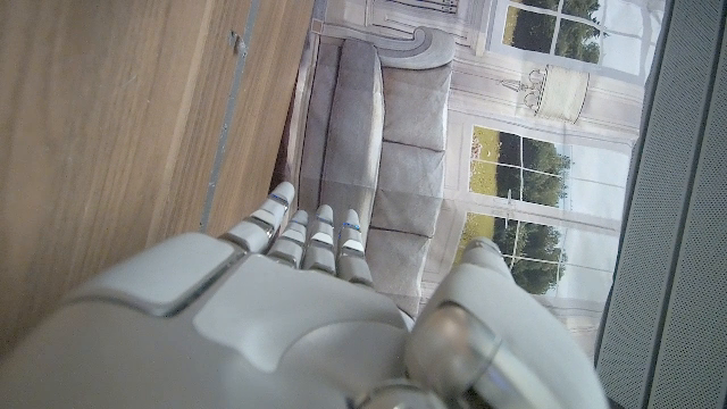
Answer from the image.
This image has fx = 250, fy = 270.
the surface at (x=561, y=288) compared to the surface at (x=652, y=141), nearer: the surface at (x=561, y=288)
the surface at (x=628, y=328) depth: 44 inches
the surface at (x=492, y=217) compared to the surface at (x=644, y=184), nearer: the surface at (x=492, y=217)
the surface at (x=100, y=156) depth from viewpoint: 6 inches
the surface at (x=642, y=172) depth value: 47 inches
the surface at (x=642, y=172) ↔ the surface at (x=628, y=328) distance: 26 inches
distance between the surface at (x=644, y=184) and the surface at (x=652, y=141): 7 inches
